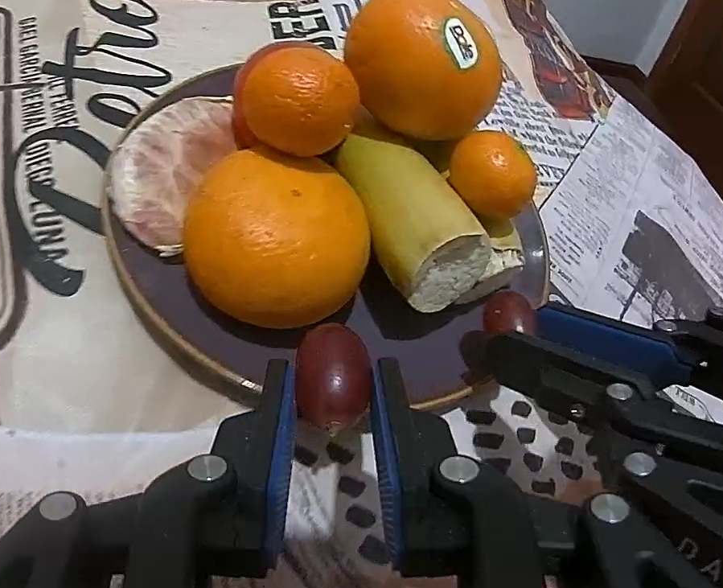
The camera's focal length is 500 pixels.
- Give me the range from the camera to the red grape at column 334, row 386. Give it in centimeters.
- Approximately 11.9 cm
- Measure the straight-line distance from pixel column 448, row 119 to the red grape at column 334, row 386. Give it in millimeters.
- Approximately 109 mm
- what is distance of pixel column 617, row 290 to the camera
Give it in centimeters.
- Approximately 23.9 cm
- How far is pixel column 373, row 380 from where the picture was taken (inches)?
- Approximately 4.8 in
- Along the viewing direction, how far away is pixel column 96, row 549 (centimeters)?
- Approximately 6.5 cm
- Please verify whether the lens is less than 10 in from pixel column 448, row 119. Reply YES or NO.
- YES
